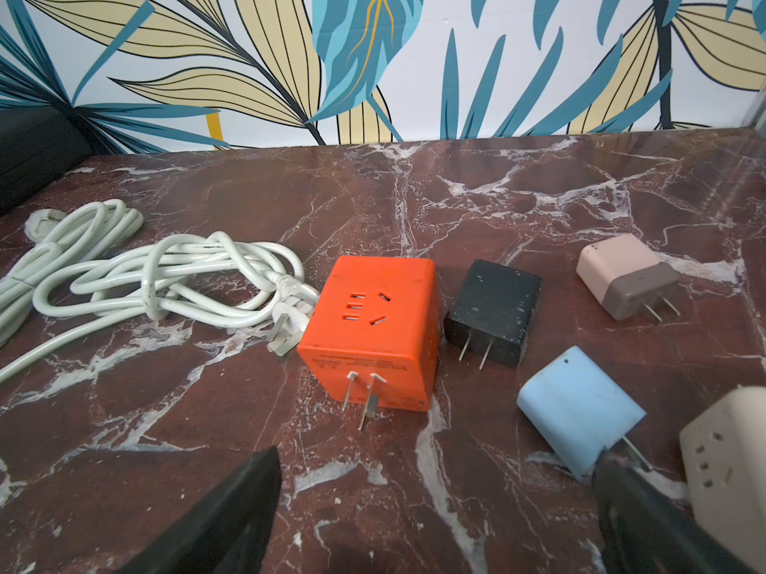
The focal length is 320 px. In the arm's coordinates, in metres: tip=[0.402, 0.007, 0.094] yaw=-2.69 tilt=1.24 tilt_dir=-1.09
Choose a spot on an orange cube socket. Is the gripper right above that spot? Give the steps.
Orange cube socket: pixel (372, 336)
Spot straight below the gripper: (445, 525)
Gap right in the picture ≈ -0.029 m
Gap up in the picture ≈ 0.059 m
Picture right, in the arm's axes = (cos(yaw), sin(yaw)) = (cos(-2.69), sin(-2.69)) = (-0.900, -0.436)
Picture up, in the arm's axes = (-sin(yaw), cos(yaw)) = (0.436, -0.900)
Move = gap right × picture right + gap up × picture up = -0.029 × (-0.900, -0.436) + 0.059 × (0.436, -0.900) = (0.052, -0.040) m
Goal = tip + move = (0.402, 0.007) + (0.052, -0.040) = (0.454, -0.033) m
Length of the move = √(0.052² + (-0.040)²) = 0.066 m
Lined up (within 0.02 m)? 0.066 ≥ 0.02, so no
